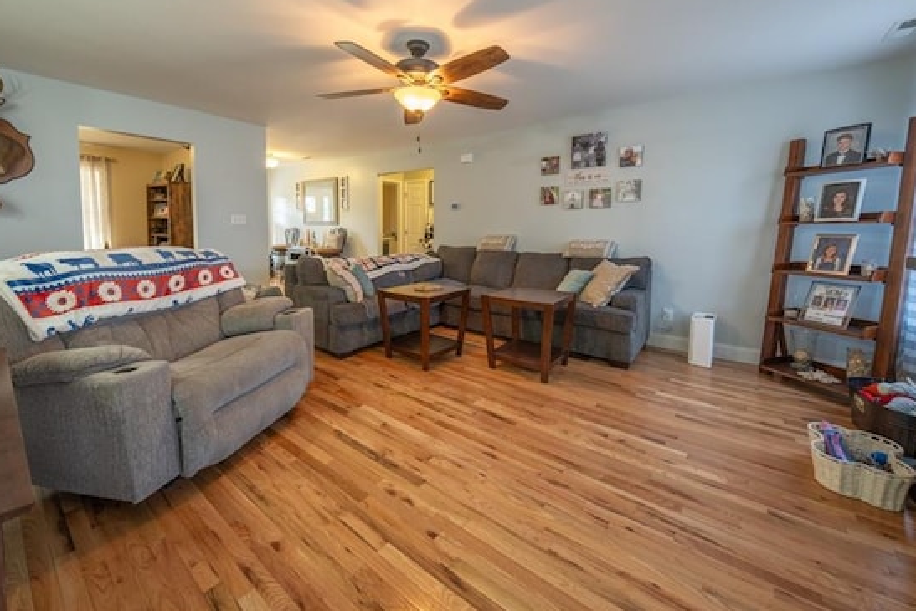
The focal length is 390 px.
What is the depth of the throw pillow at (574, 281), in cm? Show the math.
Opposite edges: (555, 289), (593, 271)
Physical span ~ 39.3 cm
Apparent span = sqrt((593 - 555)**2 + (289 - 271)**2) = 42 px
Distance = focal length * physical span / apparent span = 390 * 39.3 / 42 = 364.9 cm
